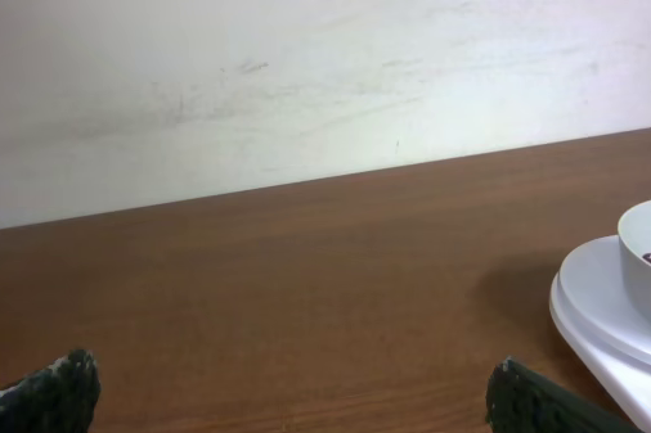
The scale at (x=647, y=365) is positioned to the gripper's right.
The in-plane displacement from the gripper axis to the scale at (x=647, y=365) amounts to 204 mm right and 105 mm down.
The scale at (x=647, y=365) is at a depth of 242 mm.
